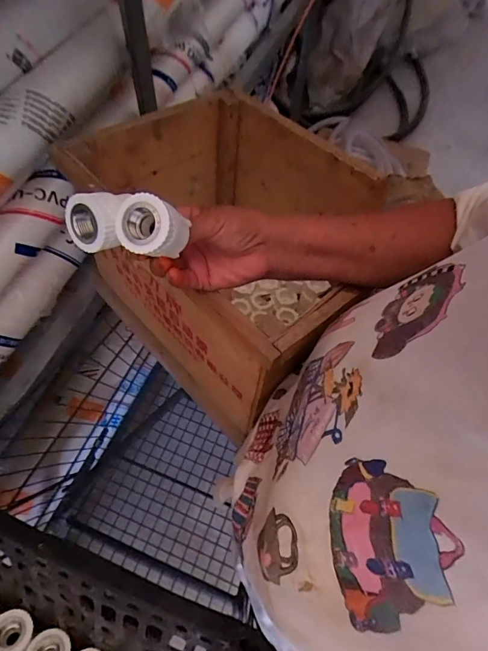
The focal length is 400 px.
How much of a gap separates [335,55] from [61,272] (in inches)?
78.83

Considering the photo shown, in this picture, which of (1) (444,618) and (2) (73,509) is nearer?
(1) (444,618)

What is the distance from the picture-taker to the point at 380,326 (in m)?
0.256

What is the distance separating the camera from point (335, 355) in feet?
0.903

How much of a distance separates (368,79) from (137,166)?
88.00 inches

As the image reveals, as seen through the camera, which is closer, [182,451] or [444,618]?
[444,618]

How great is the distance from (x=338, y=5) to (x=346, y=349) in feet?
7.528

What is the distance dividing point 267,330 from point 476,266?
0.172 m

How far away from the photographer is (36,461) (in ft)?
2.200

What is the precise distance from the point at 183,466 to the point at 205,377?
1.432ft

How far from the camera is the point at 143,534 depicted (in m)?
0.822

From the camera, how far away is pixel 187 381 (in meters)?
0.570

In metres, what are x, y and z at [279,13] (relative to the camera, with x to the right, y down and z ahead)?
(0.102, -0.886, 1.125)

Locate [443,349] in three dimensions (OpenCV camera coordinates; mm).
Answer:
(99, 12, 197)

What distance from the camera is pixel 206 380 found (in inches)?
20.18

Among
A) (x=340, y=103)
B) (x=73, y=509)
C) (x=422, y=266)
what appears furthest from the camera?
(x=340, y=103)

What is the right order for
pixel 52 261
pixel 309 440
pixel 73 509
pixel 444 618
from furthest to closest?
pixel 73 509 > pixel 52 261 > pixel 309 440 > pixel 444 618

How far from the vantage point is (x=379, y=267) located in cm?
36.5

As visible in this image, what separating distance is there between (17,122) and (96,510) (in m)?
0.732

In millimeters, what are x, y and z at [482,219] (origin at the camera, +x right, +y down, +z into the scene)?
(195, -86, 323)

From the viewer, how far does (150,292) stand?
518 millimetres

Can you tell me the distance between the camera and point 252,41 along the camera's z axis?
101.7 cm
